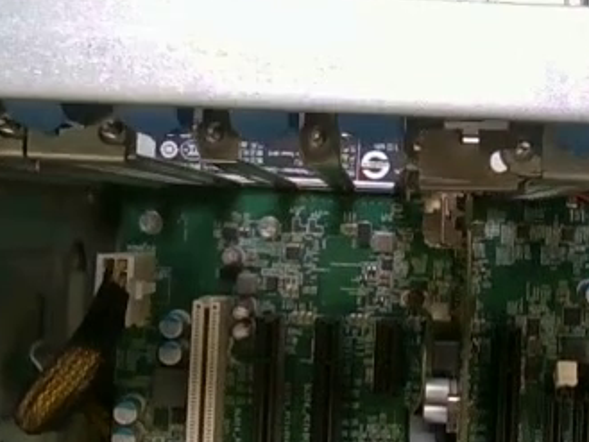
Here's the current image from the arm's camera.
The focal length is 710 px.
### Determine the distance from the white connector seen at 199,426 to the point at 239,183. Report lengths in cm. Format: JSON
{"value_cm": 8.2}

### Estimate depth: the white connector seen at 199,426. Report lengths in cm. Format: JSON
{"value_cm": 24.2}

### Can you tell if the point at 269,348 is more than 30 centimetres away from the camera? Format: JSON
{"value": false}

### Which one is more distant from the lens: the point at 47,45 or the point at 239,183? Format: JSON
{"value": "point at 239,183"}

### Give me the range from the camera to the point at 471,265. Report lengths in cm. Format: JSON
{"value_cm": 24.1}

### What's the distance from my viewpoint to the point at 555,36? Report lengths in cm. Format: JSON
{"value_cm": 9.3}

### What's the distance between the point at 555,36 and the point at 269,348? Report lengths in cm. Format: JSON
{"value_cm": 17.3}

